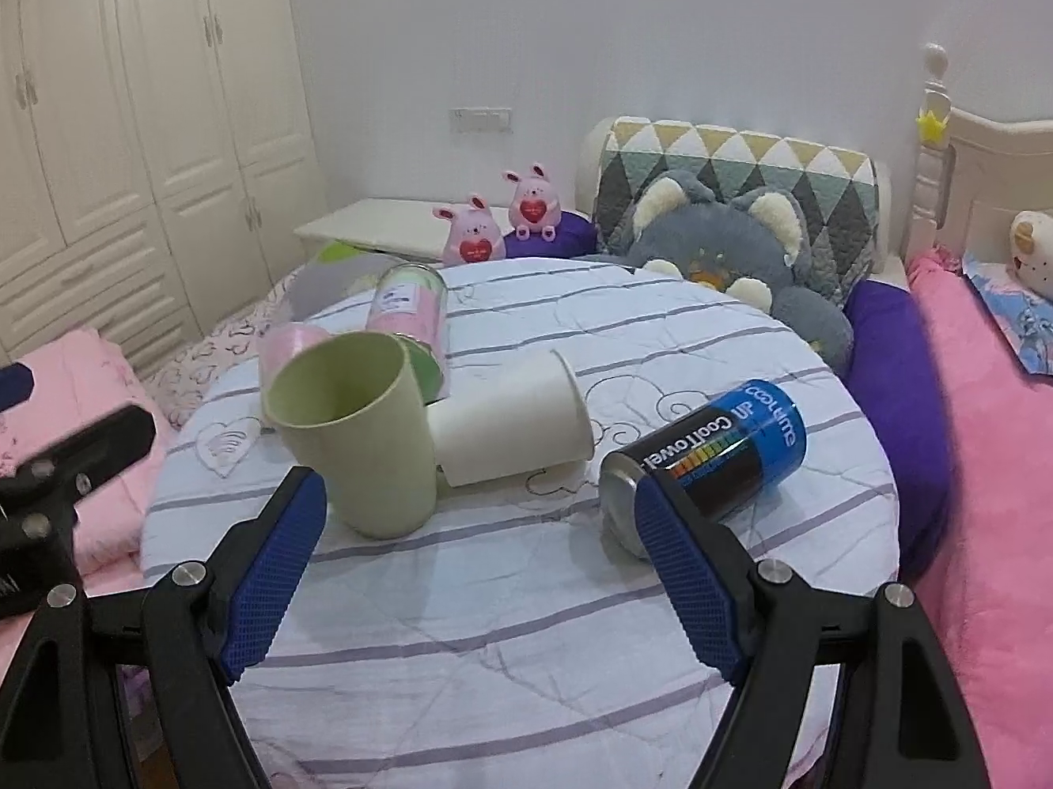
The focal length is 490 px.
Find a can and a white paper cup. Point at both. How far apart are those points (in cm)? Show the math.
Can: pixel (739, 443), depth ≈ 22.0 cm
White paper cup: pixel (524, 419), depth ≈ 27.3 cm
Offset in the image plane ≈ 10.7 cm
Depth offset = 27.3 - 22.0 = 5.3 cm
Straight-line distance = sqrt(offset in the image plane^2 + depth offset^2) = sqrt(10.7^2 + 5.3^2) = 11.9 cm
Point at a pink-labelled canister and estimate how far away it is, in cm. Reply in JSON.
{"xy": [409, 304], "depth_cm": 37.9}
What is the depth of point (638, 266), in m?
0.956
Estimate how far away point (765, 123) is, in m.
0.943
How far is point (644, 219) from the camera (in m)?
0.974
